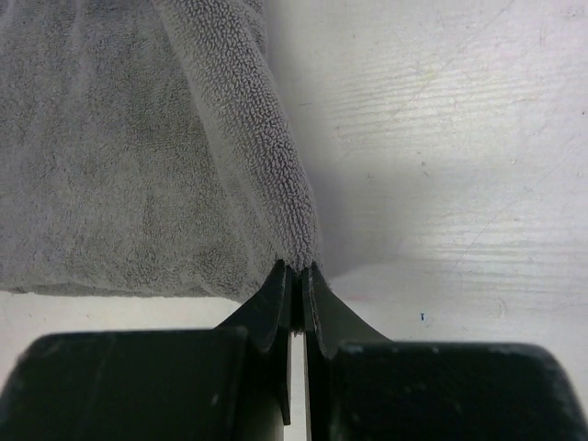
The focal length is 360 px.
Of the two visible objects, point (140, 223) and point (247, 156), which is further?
point (140, 223)

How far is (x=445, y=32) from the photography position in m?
0.160

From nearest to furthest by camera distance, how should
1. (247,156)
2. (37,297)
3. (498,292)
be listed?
(247,156)
(498,292)
(37,297)

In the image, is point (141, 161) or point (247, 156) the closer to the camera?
point (247, 156)

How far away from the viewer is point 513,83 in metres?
0.156

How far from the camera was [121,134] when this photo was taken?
192 millimetres

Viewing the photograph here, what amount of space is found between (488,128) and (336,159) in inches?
2.79

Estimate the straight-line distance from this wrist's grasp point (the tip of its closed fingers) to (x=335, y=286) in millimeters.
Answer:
53

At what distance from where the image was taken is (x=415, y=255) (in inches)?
7.17

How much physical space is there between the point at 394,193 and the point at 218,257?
94 millimetres

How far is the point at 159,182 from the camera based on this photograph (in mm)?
190

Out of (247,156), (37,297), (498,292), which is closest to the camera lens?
(247,156)

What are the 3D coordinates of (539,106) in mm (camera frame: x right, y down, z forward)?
(104, -52, 155)

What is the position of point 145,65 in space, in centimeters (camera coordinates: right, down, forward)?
(-7.9, -8.2, 18.3)

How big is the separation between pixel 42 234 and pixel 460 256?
23.8 cm

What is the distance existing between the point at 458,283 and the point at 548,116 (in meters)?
0.085

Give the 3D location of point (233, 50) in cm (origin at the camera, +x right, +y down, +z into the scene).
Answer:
(-2.8, -7.3, 14.9)

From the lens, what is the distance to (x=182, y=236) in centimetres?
18.8

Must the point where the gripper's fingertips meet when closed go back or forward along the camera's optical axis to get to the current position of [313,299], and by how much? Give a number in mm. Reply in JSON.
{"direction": "back", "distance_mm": 50}

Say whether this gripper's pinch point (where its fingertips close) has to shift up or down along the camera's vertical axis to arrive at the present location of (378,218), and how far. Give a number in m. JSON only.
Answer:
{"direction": "up", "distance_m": 0.022}

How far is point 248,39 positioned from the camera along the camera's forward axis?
0.151m

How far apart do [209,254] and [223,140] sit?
0.197 feet

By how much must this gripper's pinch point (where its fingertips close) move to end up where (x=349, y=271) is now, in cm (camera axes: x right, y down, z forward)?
(2.7, 0.6, 4.4)

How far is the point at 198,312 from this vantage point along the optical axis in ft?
0.734

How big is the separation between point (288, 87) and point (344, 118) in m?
0.033

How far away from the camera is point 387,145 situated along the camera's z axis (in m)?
0.176
